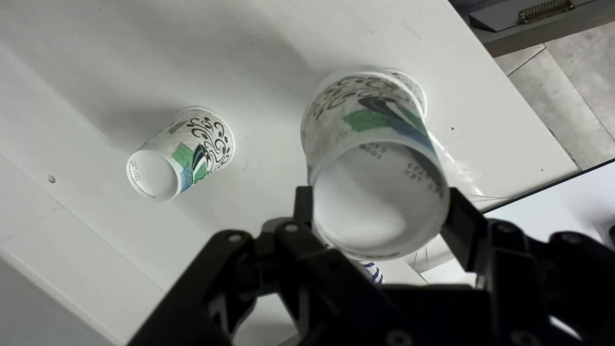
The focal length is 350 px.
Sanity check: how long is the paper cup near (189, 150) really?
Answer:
Probably 0.128 meters.
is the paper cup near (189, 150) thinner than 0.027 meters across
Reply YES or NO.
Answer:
NO.
